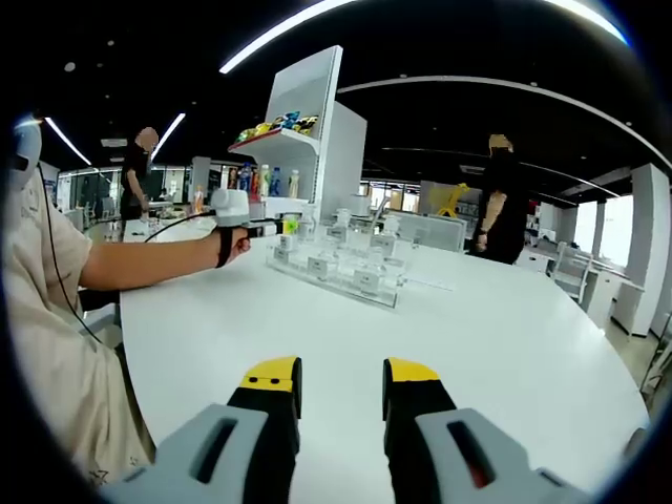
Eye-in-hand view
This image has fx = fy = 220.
Query: Which of these two is further from the camera: the spot at (491,334), the spot at (357,127)?
A. the spot at (357,127)
B. the spot at (491,334)
Result: A
Query: How far into the scene is the spot at (301,85), counting from the camera?
A. 2223 mm
B. 1258 mm
Result: B
Query: What is the depth value of the spot at (245,198)?
A. 132 mm
B. 229 mm
C. 397 mm
D. 689 mm
Result: C
Query: Which one is more distant from the lens: the spot at (356,435) or the spot at (306,237)?
A. the spot at (356,435)
B. the spot at (306,237)
Result: B
